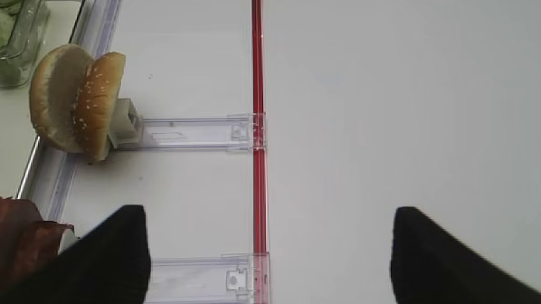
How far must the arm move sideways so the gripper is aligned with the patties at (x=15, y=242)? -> Left: 163 mm
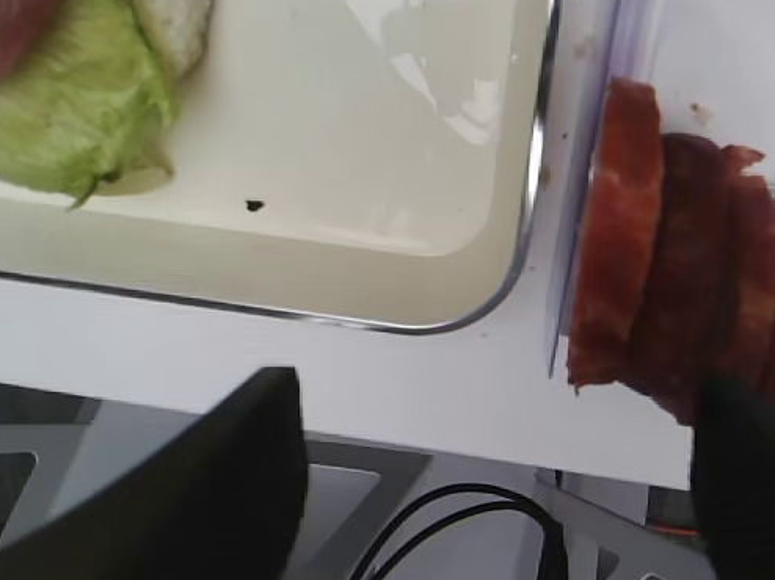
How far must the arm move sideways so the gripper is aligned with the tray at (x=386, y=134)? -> Left: 29 mm
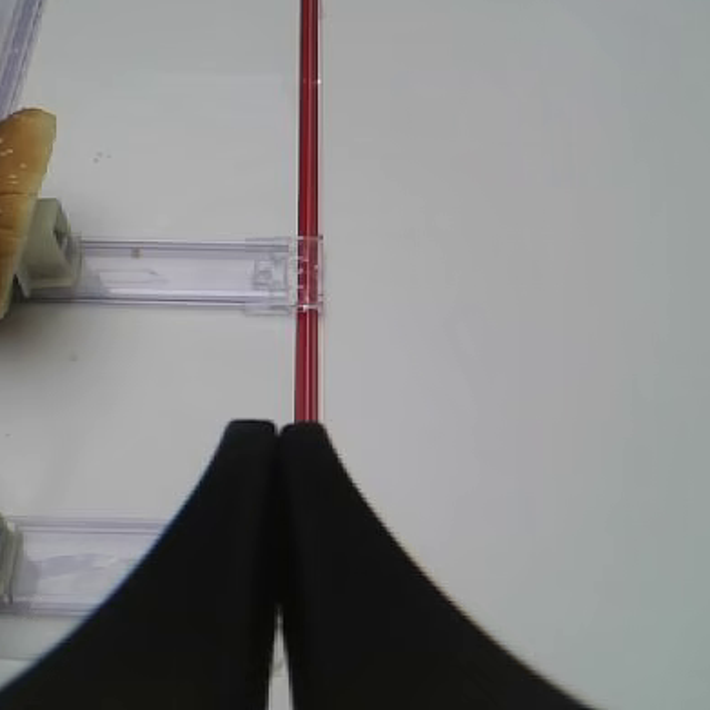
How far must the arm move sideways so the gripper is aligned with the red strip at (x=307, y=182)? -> Right: 17 mm
